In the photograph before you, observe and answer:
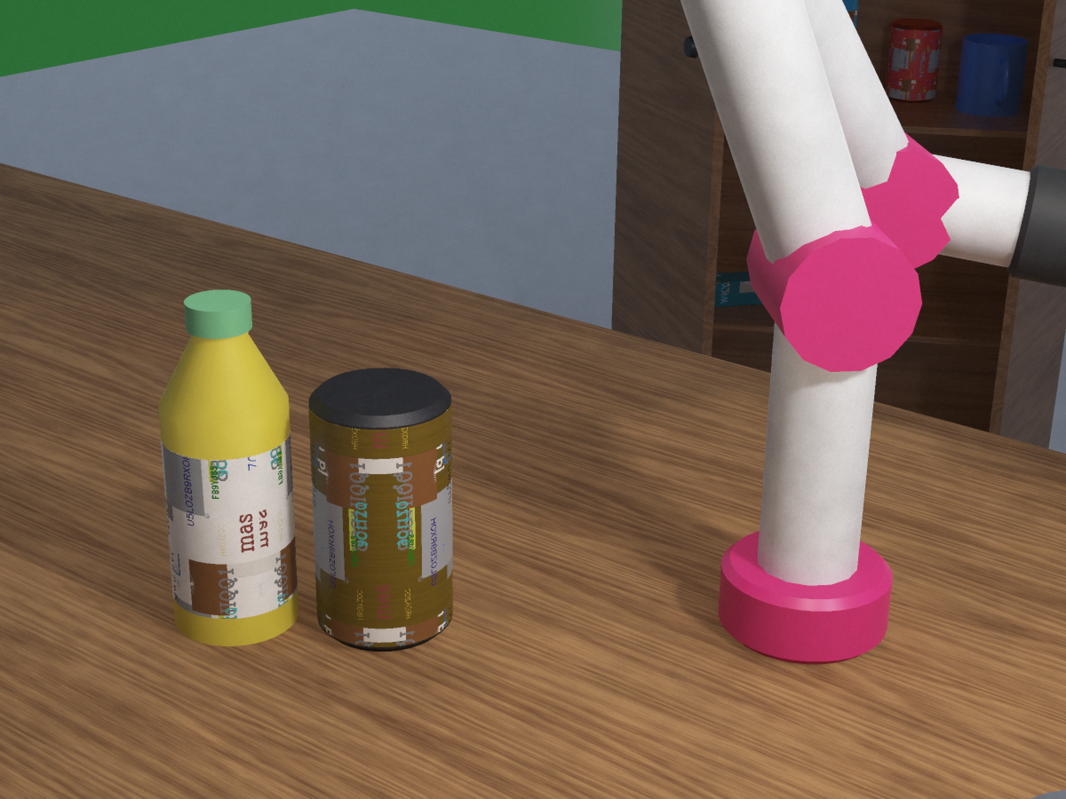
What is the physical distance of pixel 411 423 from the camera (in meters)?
0.762

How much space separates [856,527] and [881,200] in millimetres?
161

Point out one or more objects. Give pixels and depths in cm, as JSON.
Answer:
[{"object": "can", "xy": [382, 507], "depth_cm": 77.3}]

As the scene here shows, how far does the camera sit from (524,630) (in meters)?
0.827

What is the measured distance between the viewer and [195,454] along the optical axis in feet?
2.534

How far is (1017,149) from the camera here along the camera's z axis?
2.561 metres

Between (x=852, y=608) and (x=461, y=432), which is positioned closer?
(x=852, y=608)

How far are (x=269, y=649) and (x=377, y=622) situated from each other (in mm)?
56

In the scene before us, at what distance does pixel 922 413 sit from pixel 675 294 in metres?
0.664

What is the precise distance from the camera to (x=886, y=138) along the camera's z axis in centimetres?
81.0

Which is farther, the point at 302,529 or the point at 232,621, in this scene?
the point at 302,529

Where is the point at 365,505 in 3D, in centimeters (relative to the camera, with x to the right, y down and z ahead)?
(-7.6, 4.8, 77.3)

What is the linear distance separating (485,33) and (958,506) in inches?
213.21

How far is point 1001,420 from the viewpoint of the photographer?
85.61 inches

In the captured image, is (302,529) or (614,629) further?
(302,529)

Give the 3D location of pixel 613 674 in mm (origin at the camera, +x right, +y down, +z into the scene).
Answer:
(37, 128, 792)

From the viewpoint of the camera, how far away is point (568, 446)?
102.7 cm

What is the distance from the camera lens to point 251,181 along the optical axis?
4317 mm
